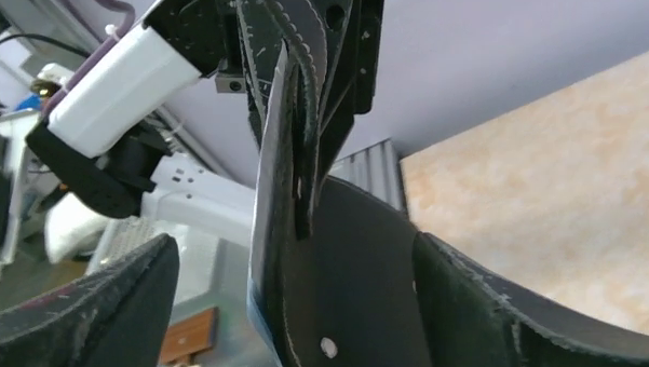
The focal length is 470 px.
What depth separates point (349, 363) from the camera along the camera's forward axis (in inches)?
6.38

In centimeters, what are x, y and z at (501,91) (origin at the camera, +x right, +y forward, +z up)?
(27.6, 73.6, 14.4)

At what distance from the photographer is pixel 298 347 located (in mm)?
144

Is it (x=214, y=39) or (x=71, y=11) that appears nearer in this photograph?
(x=214, y=39)

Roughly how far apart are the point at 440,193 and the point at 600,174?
0.657 ft

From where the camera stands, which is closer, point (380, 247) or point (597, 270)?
point (380, 247)

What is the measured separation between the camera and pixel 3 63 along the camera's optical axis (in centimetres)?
317.8

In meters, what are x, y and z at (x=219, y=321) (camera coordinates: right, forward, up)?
(-0.166, 0.735, -0.218)

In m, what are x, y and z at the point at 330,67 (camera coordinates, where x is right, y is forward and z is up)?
(0.002, 0.183, 0.046)

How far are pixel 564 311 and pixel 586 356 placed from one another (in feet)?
0.102

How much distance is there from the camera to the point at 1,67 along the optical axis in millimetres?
3283

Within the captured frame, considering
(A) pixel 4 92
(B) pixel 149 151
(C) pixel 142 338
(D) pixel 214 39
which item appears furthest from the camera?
(A) pixel 4 92

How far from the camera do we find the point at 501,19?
65.6cm

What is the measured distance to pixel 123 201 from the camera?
1.464 feet

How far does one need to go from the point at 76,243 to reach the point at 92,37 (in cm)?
210.6

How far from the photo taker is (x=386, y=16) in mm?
659

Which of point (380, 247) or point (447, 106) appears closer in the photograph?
point (380, 247)

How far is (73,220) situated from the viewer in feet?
7.807

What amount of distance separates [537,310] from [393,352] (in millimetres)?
101

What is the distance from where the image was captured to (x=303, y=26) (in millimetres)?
161

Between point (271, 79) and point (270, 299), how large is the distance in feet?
0.279

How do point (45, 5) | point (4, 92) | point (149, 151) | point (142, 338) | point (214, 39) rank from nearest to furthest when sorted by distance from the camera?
point (142, 338), point (214, 39), point (149, 151), point (45, 5), point (4, 92)

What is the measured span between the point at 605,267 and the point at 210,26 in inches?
17.67
